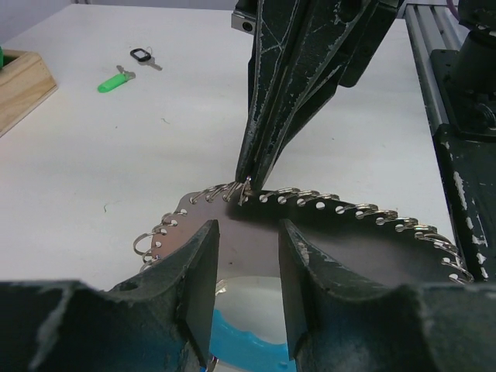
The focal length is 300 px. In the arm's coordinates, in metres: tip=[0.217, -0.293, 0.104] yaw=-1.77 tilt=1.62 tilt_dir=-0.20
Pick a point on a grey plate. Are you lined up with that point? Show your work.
Grey plate: at (256, 241)
Where the gripper would land if lowered vertically: (253, 261)
Gap right in the picture: about 0.002 m
Gap up in the picture: about 0.005 m
Picture right, in the arm's axes = (cos(yaw), sin(yaw)) = (cos(-1.77), sin(-1.77)) = (-0.198, -0.980)
Picture up, in the arm's axes = (-sin(yaw), cos(yaw)) = (0.980, -0.198)
Move = gap right * picture right + gap up * picture up = 0.002 * (-0.198, -0.980) + 0.005 * (0.980, -0.198) = (0.005, -0.003) m
Target = tip + move = (0.217, -0.293) + (0.005, -0.003) = (0.222, -0.296) m
Distance to move = sqrt(0.005^2 + (-0.003)^2) = 0.006 m
Lined up (within 0.02 m)? 0.006 < 0.02, so yes
